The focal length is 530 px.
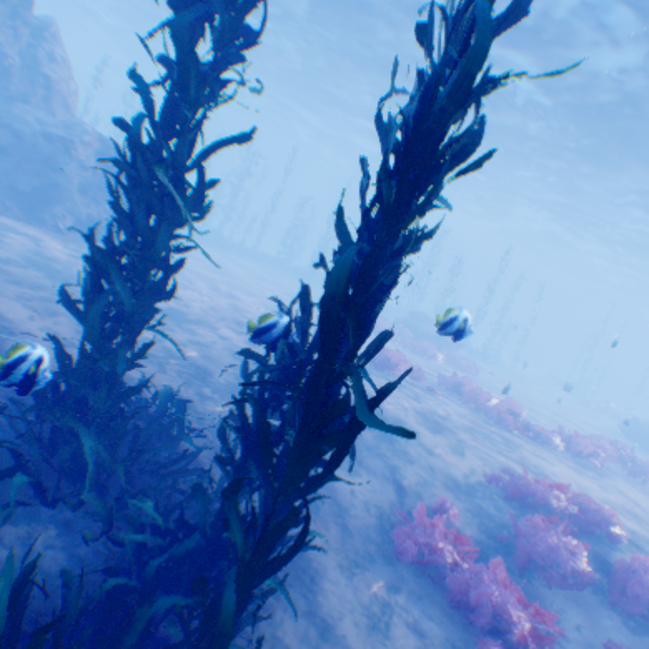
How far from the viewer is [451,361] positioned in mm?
25884

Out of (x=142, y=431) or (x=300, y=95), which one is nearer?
(x=142, y=431)

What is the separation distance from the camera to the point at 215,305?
15905 millimetres

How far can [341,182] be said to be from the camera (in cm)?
8043

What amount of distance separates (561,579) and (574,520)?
165 centimetres

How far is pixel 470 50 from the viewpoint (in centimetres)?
321

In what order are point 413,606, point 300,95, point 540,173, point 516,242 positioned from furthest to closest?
point 516,242 > point 300,95 > point 540,173 > point 413,606

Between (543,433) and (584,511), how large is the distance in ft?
20.4

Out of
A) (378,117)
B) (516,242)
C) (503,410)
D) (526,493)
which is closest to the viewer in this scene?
(378,117)

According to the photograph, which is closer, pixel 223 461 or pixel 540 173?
pixel 223 461

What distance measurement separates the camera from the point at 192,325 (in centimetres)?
1250

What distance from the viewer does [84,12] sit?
51.1m

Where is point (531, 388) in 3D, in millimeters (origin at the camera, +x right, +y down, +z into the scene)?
(13471, 4202, 32711)

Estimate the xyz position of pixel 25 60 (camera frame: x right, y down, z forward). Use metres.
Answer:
(-9.01, -7.98, 18.74)

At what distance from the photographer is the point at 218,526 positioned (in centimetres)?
513

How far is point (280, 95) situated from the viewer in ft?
154

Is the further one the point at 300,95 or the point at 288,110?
the point at 288,110

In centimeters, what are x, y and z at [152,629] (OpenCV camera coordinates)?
(-159, 288, 496)

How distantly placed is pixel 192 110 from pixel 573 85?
21063mm

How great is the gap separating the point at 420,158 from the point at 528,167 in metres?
34.0

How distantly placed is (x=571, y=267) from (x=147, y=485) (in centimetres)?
6377

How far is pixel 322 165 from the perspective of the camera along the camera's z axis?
73618 millimetres

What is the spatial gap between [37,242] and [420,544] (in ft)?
39.7
